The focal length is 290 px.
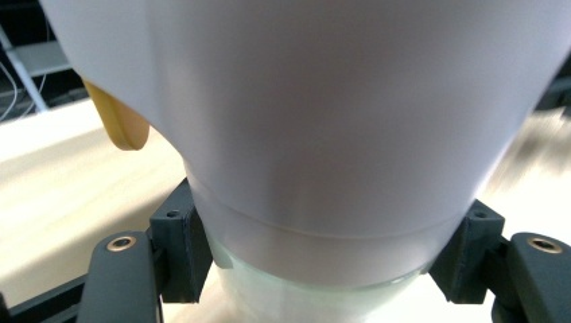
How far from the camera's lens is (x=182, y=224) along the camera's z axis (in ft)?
0.235

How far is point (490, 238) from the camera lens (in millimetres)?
73

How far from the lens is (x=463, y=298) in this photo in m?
0.078

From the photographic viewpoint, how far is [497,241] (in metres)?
0.073

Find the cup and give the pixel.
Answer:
(317,115)

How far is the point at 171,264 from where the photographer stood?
75 mm

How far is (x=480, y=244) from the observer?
73 mm
